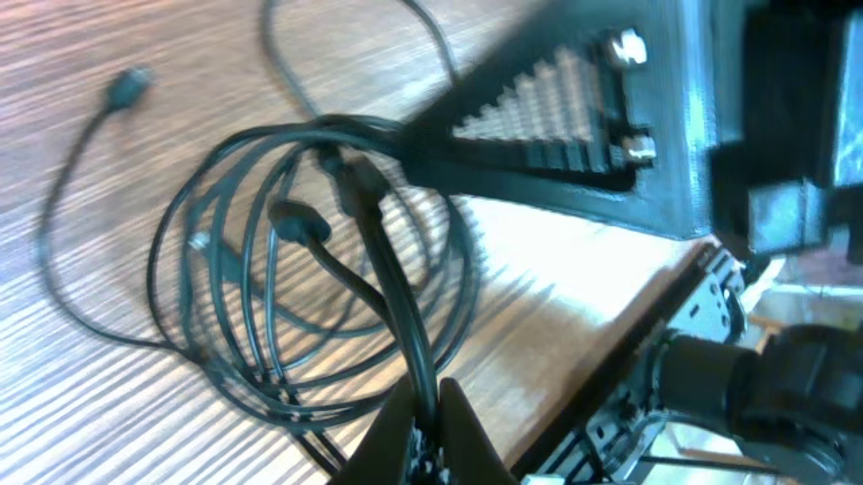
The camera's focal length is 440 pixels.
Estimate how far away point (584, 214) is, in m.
0.112
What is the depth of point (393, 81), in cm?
26.2
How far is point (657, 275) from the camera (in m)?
0.399
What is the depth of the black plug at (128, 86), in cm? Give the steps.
Physical size ≈ 2.5 cm
Opposite edges: (107, 108), (147, 68)
Size in the image = sqrt((147 - 107)^2 + (108 - 68)^2) = 57 px
Depth = focal length * physical size / size in the image = 440 * 2.5 / 57 = 19.3 cm
